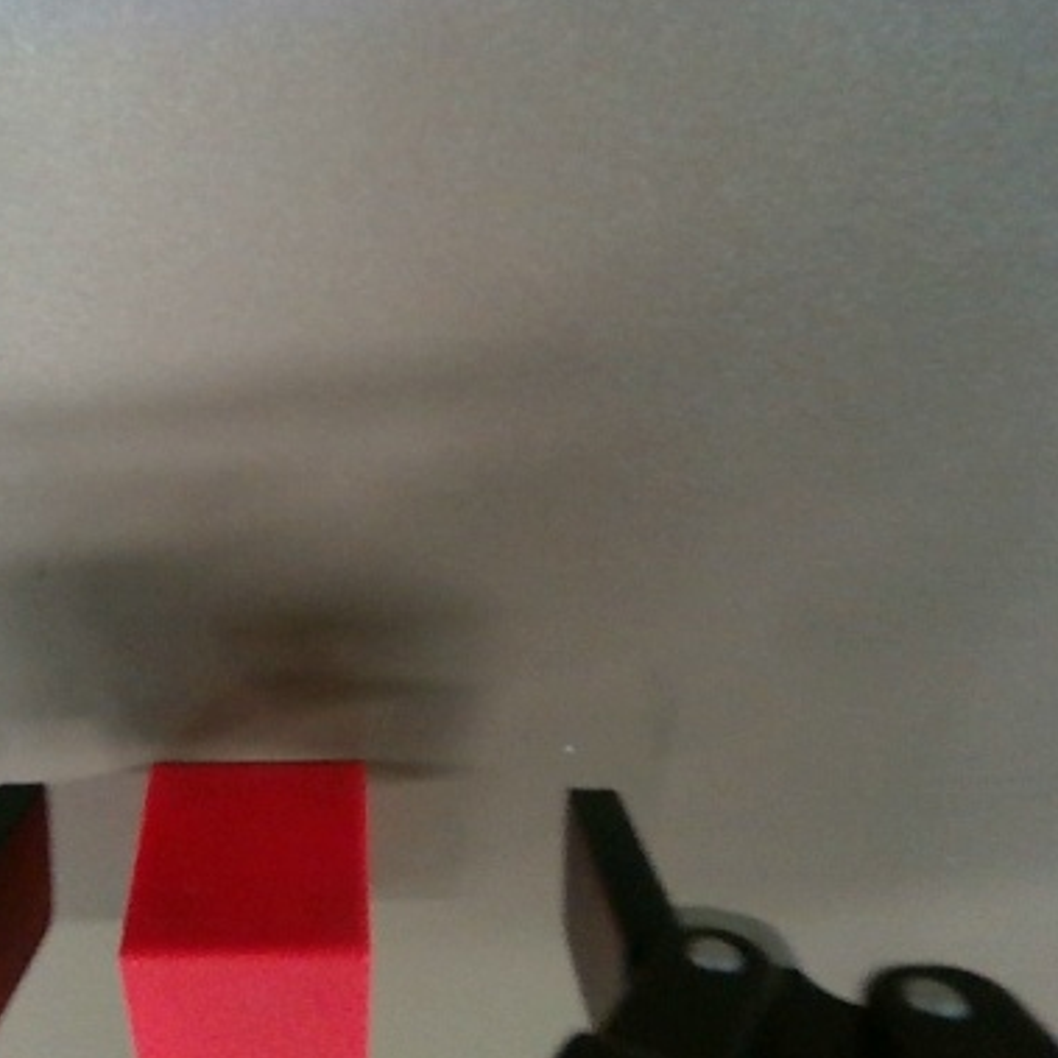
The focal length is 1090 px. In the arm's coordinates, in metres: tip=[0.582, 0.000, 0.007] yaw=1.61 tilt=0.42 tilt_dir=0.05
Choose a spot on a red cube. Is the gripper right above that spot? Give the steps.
Red cube: at (249, 928)
Going straight down, the gripper lands at: (306, 873)
Error right in the image ≈ -0.007 m
Error up in the image ≈ 0.009 m (as if seen from straight overhead; perspective puts the point's pixel below the landing spot)
Image right, in the arm's axes = (cos(yaw), sin(yaw)) = (cos(1.61), sin(1.61)) = (-0.039, 0.999)
Image up, in the arm's axes = (-sin(yaw), cos(yaw)) = (-0.999, -0.039)
Move = error right · image right + error up · image up = -0.007 · (-0.039, 0.999) + 0.009 · (-0.999, -0.039) = (-0.009, -0.007) m
Target = tip + move = (0.582, 0.000) + (-0.009, -0.007) = (0.573, -0.007) m
Length of the move = √((-0.009)² + (-0.007)²) = 0.011 m
Lined up (within 0.02 m)? 0.011 < 0.02, so yes
